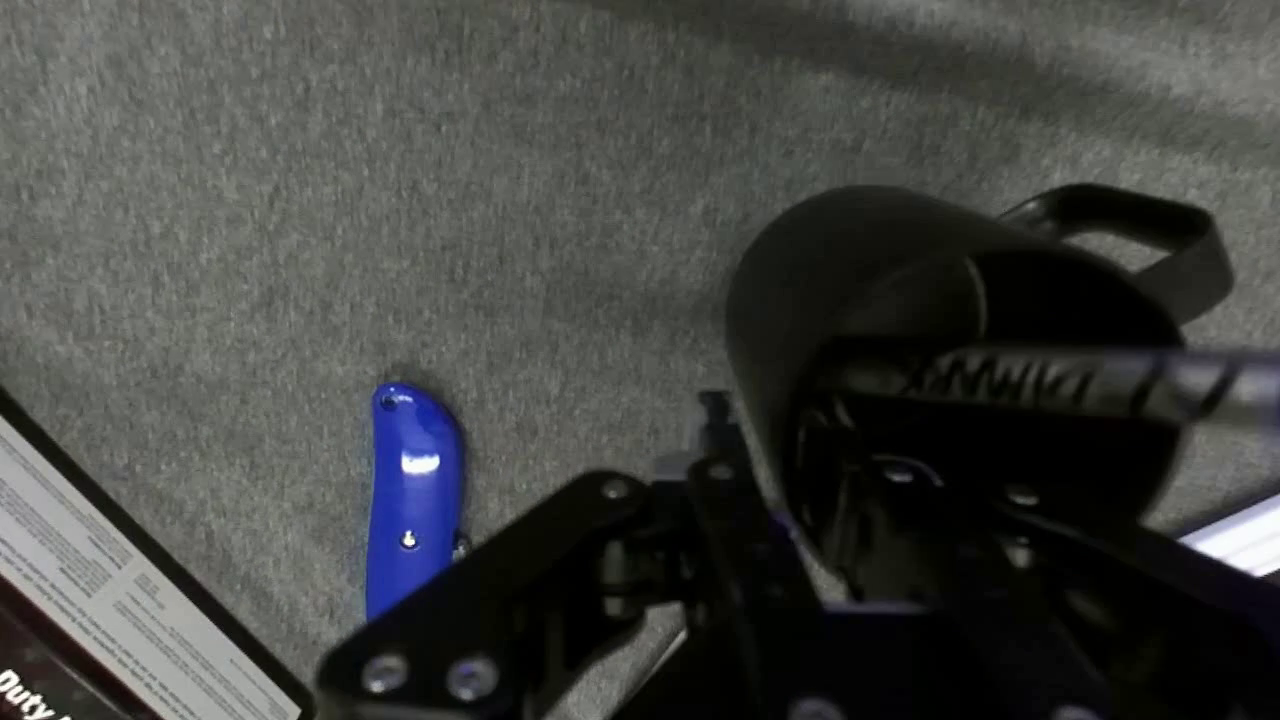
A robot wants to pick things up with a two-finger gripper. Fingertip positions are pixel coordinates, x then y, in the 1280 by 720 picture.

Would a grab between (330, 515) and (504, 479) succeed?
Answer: Yes

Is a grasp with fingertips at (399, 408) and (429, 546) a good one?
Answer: No

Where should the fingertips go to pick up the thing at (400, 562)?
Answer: [[346, 489], [493, 511]]

